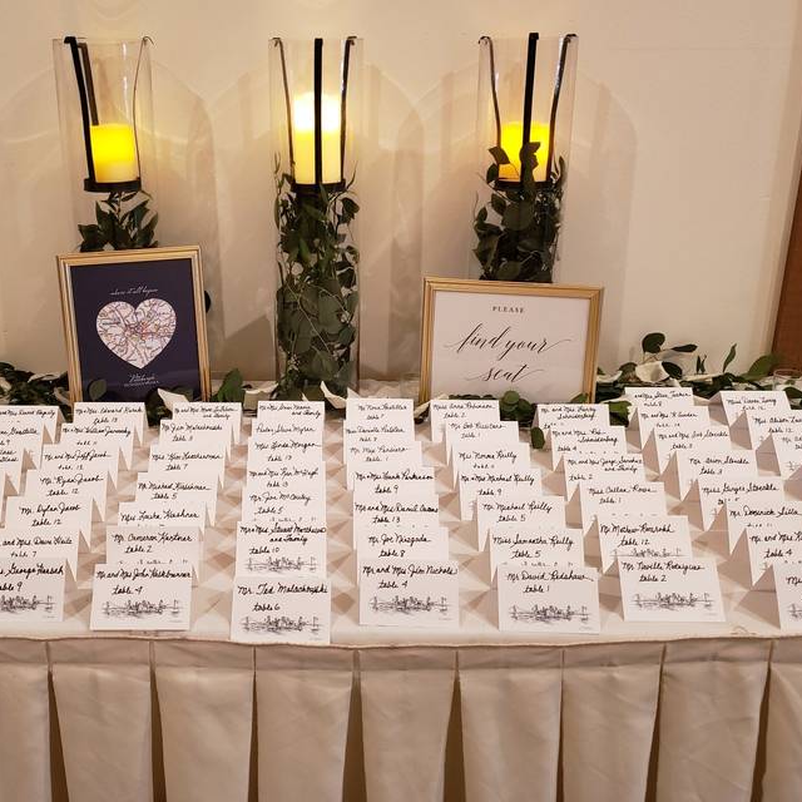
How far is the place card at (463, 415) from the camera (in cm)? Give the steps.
Endpoints: (428, 421), (499, 413)
Real size ≈ 10.5 cm
Size in pixels = √((499 - 428)² + (421 - 413)²) = 71 px
Focal length ≈ 850 px
Distance from the camera = focal length · real size / size in pixels = 850 · 10.5 / 71 = 125.7 cm
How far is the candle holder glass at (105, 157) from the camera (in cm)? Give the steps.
Endpoints: (101, 41), (112, 250)
Real size ≈ 32.2 cm
Size in pixels = √((112 - 101)² + (250 - 41)²) = 209 px
Distance from the camera = focal length · real size / size in pixels = 850 · 32.2 / 209 = 131.0 cm
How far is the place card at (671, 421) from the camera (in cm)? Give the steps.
Endpoints: (637, 429), (709, 415)
Real size ≈ 10.8 cm
Size in pixels = √((709 - 637)² + (429 - 415)²) = 73 px
Distance from the camera = focal length · real size / size in pixels = 850 · 10.8 / 73 = 125.8 cm
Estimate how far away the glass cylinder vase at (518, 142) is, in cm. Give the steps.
Endpoints: (529, 33), (518, 283)
Real size ≈ 38.1 cm
Size in pixels = √((529 - 518)² + (283 - 33)²) = 250 px
Distance from the camera = focal length · real size / size in pixels = 850 · 38.1 / 250 = 129.5 cm
